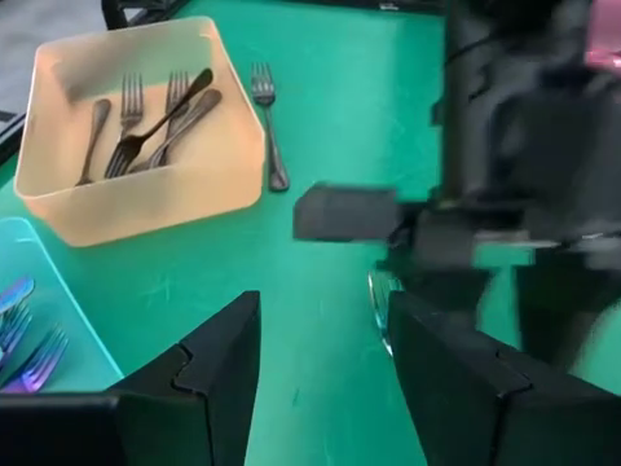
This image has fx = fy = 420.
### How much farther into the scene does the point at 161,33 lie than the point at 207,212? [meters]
Approximately 0.100 metres.

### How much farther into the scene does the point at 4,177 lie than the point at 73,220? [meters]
Approximately 0.085 metres.

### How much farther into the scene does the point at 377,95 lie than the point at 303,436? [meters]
Approximately 0.236 metres.

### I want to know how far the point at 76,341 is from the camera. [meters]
Approximately 0.272 metres.

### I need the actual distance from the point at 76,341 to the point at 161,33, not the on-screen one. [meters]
Approximately 0.342 metres.

